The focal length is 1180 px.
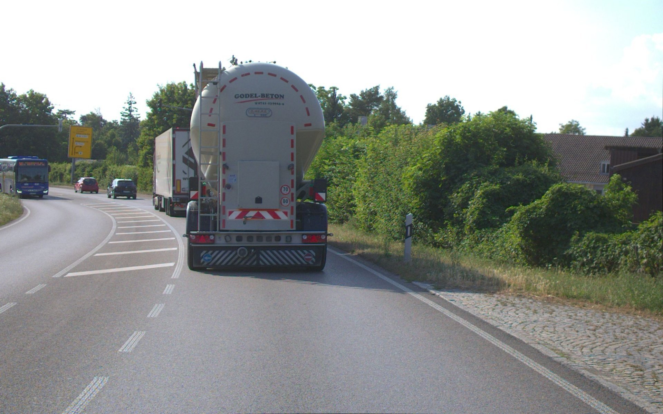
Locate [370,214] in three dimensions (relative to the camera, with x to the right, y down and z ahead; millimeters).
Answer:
(1405, 390, 40506)

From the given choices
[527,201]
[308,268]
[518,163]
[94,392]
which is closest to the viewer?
[94,392]

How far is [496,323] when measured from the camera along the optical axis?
13912 millimetres

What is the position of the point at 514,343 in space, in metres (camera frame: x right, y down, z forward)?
(1.88, 1.42, 12.00)

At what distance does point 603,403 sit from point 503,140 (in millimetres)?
21337

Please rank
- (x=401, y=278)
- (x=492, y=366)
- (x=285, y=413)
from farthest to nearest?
1. (x=401, y=278)
2. (x=492, y=366)
3. (x=285, y=413)

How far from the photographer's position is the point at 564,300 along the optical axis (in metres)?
16.9

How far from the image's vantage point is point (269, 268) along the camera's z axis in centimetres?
2181

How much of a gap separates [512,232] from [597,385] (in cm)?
1763

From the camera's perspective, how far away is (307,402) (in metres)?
8.53

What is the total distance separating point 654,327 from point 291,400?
6868 millimetres

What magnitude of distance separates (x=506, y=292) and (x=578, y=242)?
18.6 ft

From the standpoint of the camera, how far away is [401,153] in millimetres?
34288

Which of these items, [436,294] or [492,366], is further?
[436,294]

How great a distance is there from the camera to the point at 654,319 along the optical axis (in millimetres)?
15238

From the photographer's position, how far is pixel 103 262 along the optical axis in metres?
23.4

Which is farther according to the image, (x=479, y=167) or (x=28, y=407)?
(x=479, y=167)

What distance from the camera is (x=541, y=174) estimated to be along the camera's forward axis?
93.3 ft

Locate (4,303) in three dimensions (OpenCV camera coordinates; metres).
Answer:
(-4.15, 1.28, 15.14)

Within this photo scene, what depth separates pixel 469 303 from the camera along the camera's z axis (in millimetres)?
16170

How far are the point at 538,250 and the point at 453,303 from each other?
27.1 ft

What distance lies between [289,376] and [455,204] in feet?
66.6

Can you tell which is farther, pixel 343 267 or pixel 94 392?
pixel 343 267
